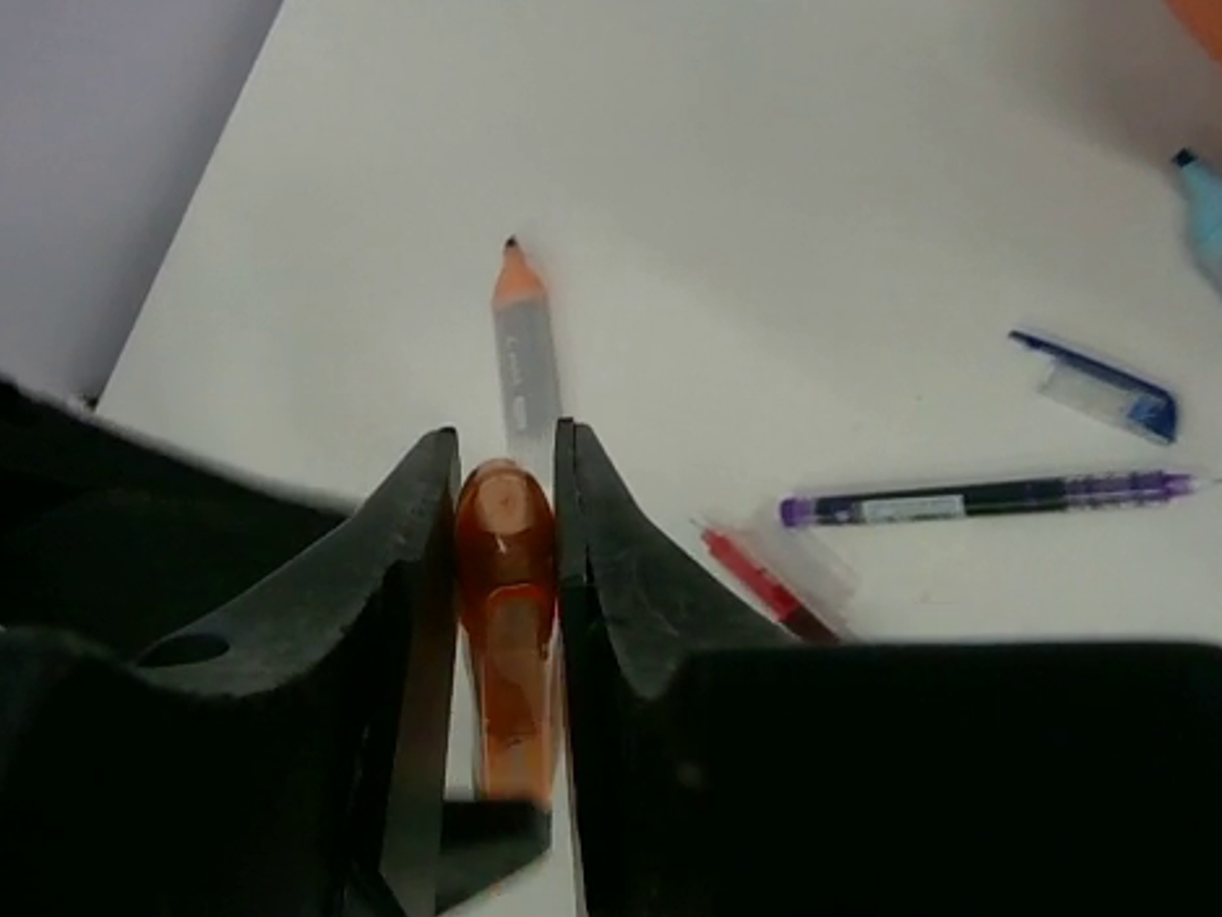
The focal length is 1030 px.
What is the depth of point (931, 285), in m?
0.313
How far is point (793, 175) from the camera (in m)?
0.352
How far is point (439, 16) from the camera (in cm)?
49.5
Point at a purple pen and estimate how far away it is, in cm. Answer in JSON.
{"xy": [1048, 493], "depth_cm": 27.6}
